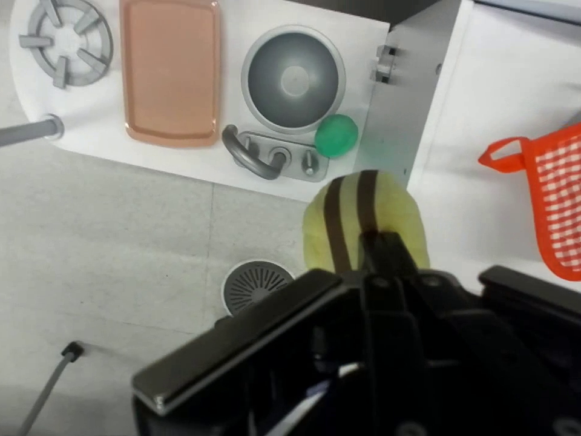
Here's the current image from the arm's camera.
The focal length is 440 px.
How far would I have to move to get from the surface at (5, 258) to the surface at (399, 168) in a straight line? Use metres.
1.441 meters
distance from camera to the surface at (405, 250)? Use metres.
0.150 meters
Tell me how far into the scene the surface at (341, 94) sits, measured from the camera. Use metres.
0.698 meters
Figure out whether the surface at (471, 100) or the surface at (400, 215) is nearer the camera.
The surface at (400, 215)
How far from the camera would you say the surface at (5, 258) is? Use metres.
1.425 meters
Which is at a greater distance from the camera, the surface at (399, 168) or the surface at (37, 323)?
The surface at (37, 323)
If you measured straight from the surface at (341, 94) to the surface at (471, 100) with a ruler, what would you get? Use metres.
0.391 meters
